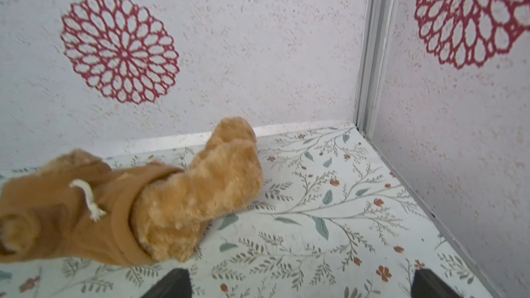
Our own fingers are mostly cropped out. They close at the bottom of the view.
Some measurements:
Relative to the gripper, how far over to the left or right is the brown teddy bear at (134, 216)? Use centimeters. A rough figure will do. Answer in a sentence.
With respect to the gripper tips, the lateral displacement of the brown teddy bear at (134, 216) is 18 cm left.
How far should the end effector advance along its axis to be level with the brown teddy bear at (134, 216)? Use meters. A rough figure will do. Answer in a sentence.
Looking down the gripper's axis, the fingertips are behind the brown teddy bear at (134, 216) by 0.13 m.
